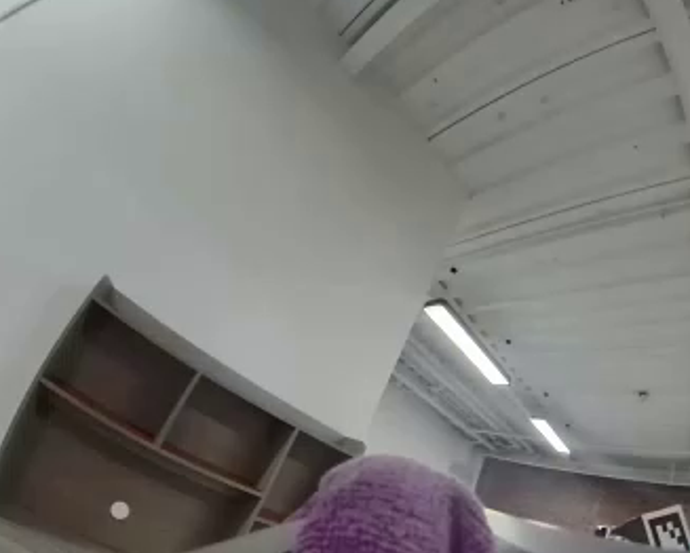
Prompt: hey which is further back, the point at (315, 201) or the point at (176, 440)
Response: The point at (315, 201).

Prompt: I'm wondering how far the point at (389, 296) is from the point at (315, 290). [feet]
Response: ~1.1 feet.

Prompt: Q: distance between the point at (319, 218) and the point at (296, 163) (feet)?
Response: ~0.7 feet.

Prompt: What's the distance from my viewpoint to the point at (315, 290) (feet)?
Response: ~3.7 feet.

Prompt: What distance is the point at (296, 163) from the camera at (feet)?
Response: ~3.9 feet.

